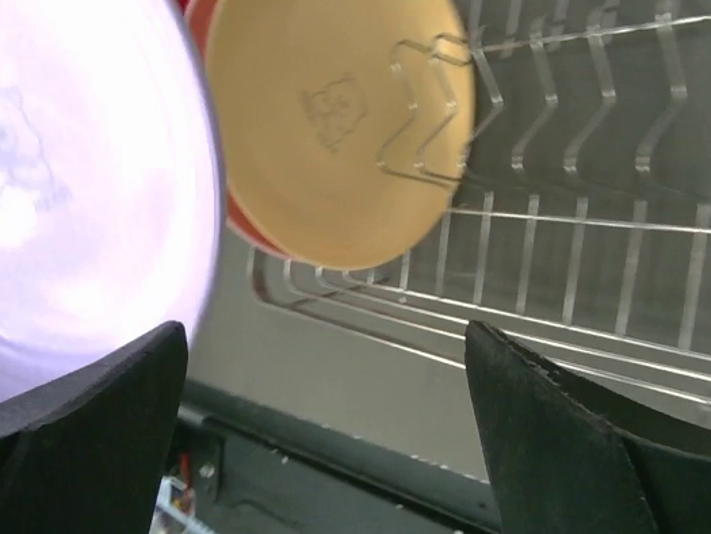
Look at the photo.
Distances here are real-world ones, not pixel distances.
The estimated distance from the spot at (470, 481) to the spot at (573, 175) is 225 mm.
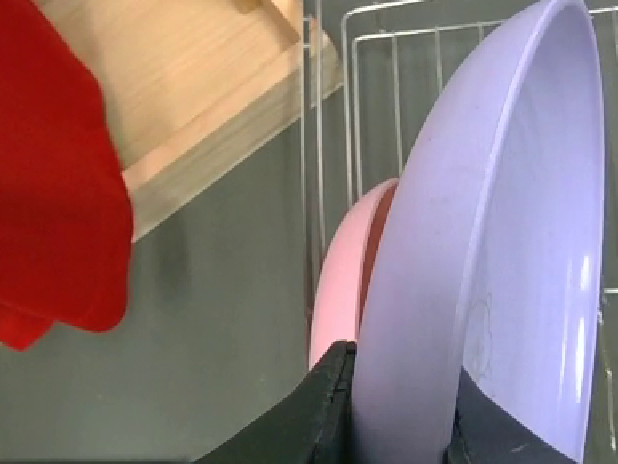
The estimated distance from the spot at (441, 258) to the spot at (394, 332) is 13 mm.
